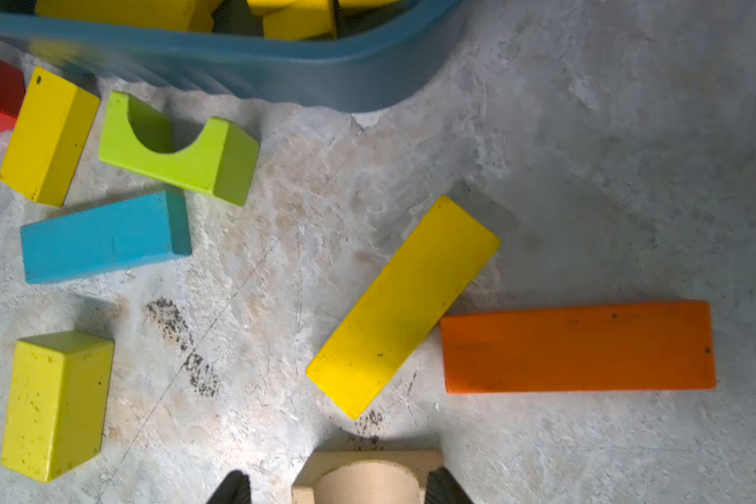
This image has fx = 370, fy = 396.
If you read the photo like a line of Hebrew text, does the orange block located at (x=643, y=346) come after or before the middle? before
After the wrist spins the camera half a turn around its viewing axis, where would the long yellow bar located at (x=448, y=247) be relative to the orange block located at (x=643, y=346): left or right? right
